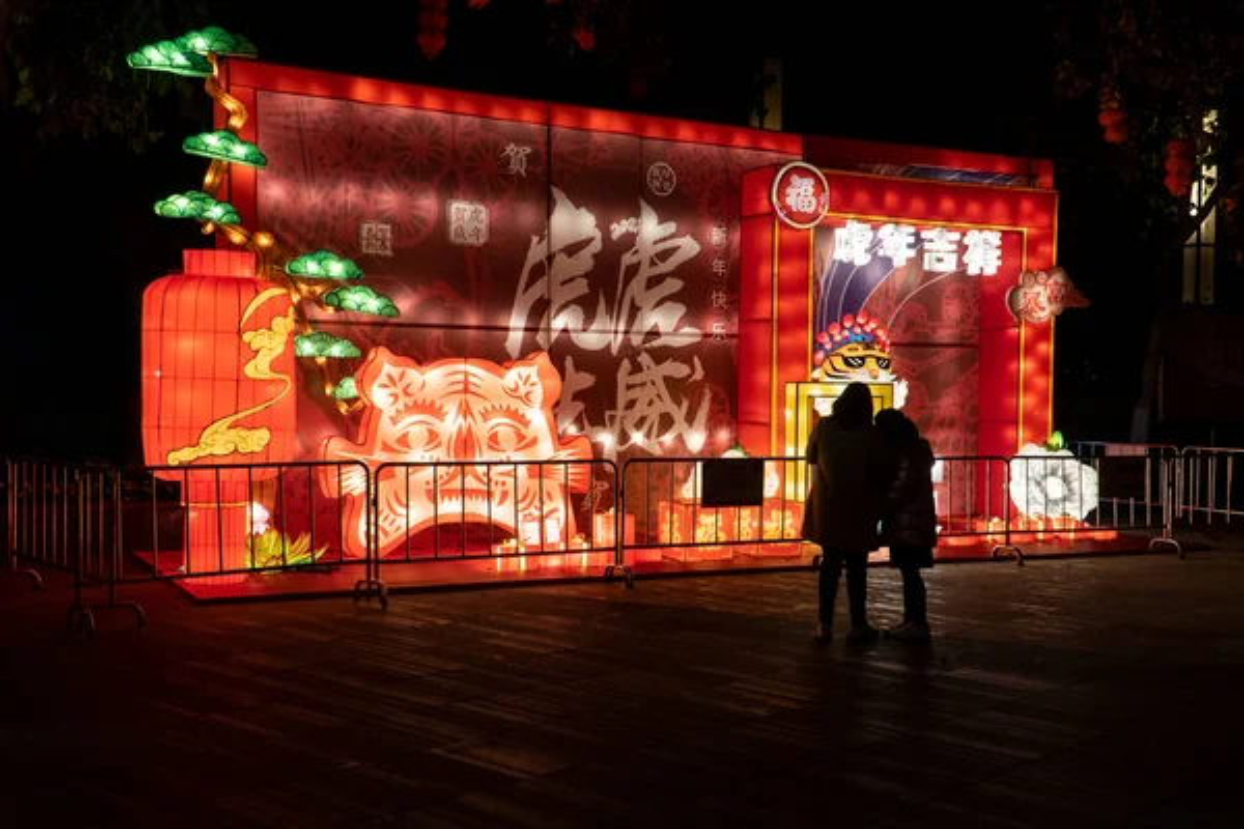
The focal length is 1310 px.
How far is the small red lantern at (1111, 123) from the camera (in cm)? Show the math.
Edge pixels: (1113, 106), (1113, 144)
Real size: about 23.8 cm
Size in pixels = 144 - 106 = 38 px
Depth = focal length * real size / size in pixels = 1310 * 23.8 / 38 = 820.5 cm
